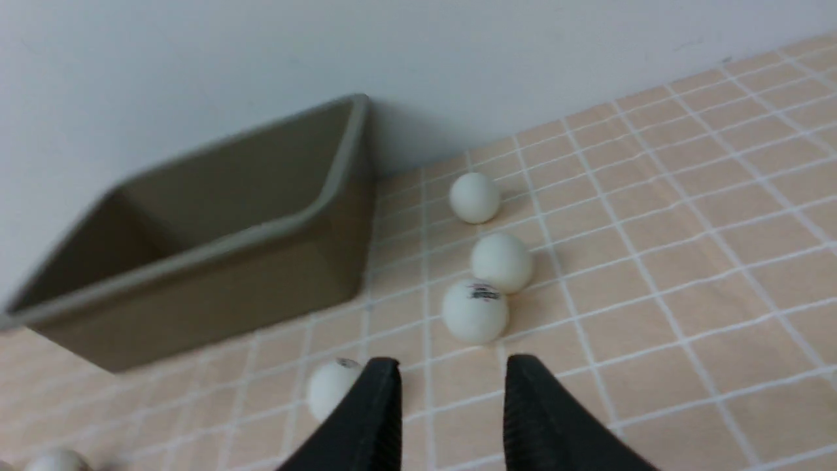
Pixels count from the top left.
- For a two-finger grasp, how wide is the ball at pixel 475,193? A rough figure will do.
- About 4 centimetres, judging by the image.
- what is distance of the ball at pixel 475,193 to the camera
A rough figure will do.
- Estimated at 45 centimetres.
